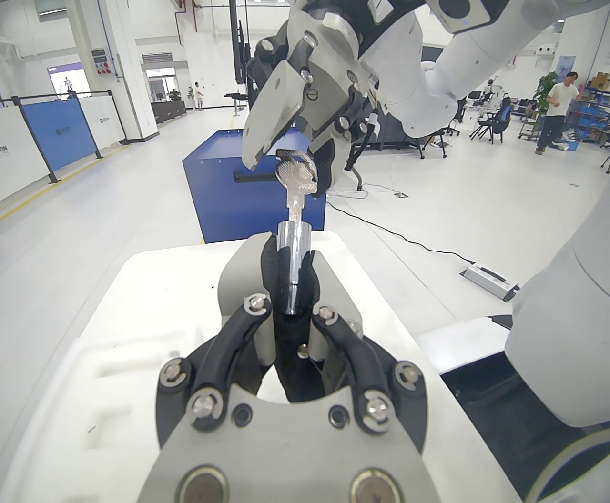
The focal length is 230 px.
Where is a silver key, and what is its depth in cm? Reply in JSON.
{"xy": [297, 175], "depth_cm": 14.5}
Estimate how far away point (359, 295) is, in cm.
48.5
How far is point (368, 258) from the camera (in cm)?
160.5
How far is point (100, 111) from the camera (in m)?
4.276
